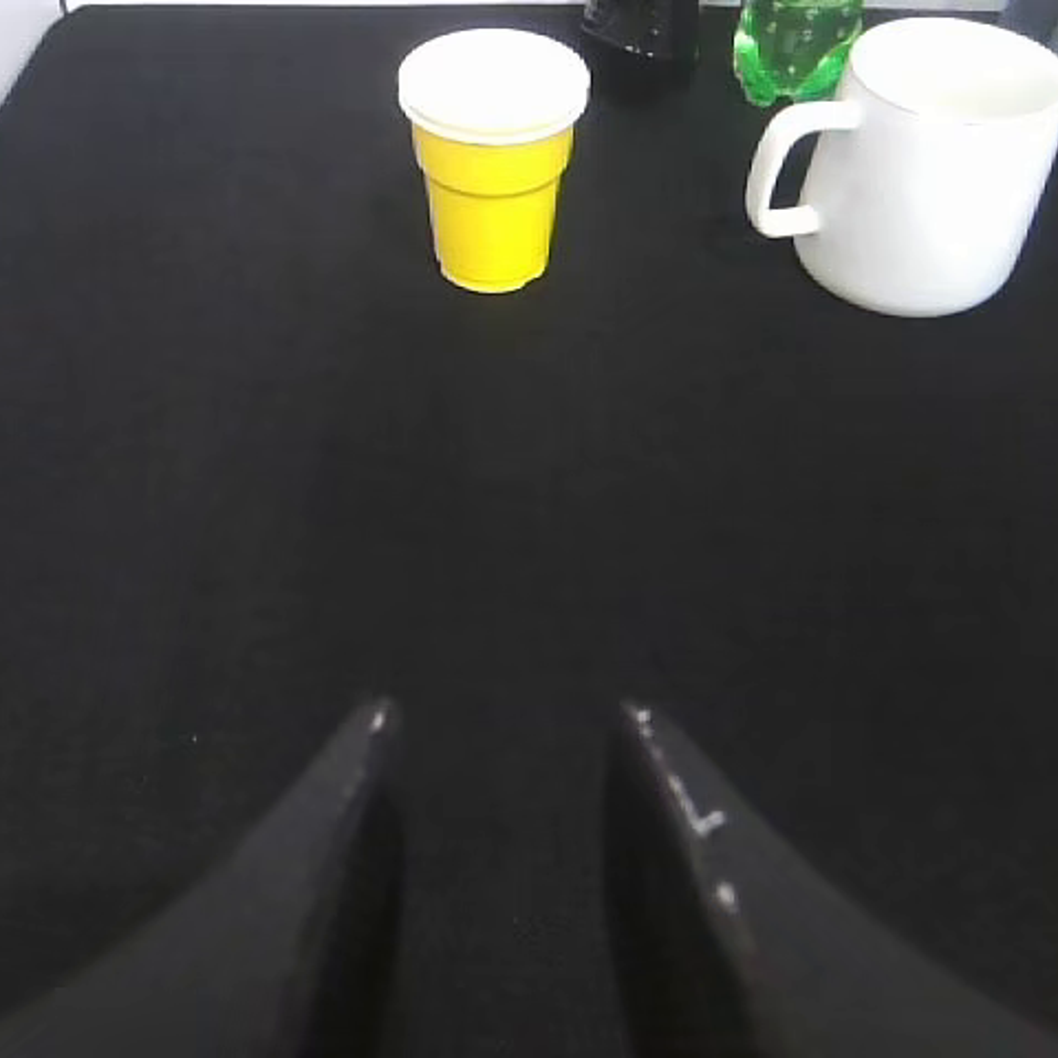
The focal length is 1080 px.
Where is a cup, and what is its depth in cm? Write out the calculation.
Location: (490, 98)
Endpoints: (417, 160), (567, 160)
Size in pixels = 567 - 417 = 150 px
True size ≈ 5.9 cm
Depth = focal length × true size / size in pixels = 1080 × 5.9 / 150 = 42.5 cm
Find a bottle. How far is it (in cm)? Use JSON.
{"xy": [790, 42], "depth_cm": 53.8}
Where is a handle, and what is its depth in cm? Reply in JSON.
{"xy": [838, 115], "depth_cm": 41.2}
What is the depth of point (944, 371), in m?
0.422
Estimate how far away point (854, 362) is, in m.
0.427
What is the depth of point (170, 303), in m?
0.456
